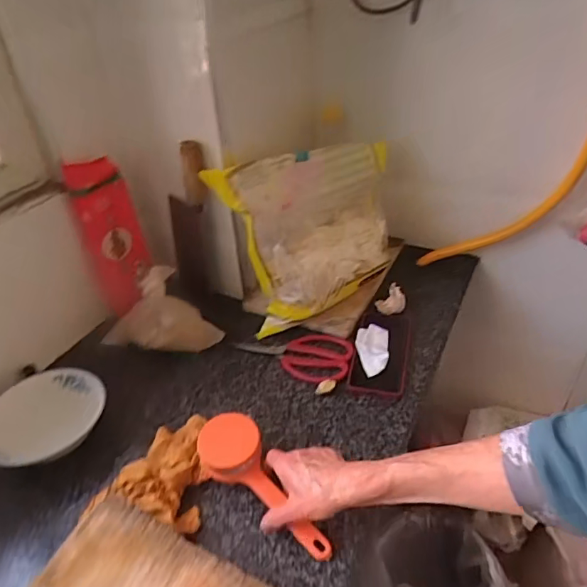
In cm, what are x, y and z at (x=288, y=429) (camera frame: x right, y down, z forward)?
(-0.7, 17.7, 64.3)

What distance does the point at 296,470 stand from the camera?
1.667 feet

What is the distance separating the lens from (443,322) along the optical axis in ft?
2.561

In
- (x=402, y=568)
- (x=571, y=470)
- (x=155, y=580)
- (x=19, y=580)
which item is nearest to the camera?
(x=571, y=470)

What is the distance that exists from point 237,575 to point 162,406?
28.5 cm

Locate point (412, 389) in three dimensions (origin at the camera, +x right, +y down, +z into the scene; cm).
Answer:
(16.3, 13.2, 67.4)

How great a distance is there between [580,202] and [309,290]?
436mm

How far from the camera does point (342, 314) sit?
80.6 cm

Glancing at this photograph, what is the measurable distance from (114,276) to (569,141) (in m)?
0.803

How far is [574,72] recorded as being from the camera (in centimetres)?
75.8

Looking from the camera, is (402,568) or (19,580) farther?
(402,568)

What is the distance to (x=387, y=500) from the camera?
464 millimetres

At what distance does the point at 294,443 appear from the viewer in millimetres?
628

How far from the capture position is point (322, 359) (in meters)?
0.737

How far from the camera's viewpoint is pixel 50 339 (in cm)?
75.7

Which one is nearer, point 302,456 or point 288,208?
point 302,456

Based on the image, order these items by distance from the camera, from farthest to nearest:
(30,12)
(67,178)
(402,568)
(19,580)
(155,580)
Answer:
(402,568), (30,12), (67,178), (19,580), (155,580)

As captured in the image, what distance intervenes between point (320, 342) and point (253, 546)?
31.8 cm

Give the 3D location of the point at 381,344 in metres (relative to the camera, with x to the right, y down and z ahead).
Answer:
(0.129, 0.074, 0.720)

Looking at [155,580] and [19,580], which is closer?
[155,580]

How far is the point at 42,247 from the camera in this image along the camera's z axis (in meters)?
0.710

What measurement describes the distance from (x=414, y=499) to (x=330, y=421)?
0.203 meters

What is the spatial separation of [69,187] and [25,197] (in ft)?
0.239
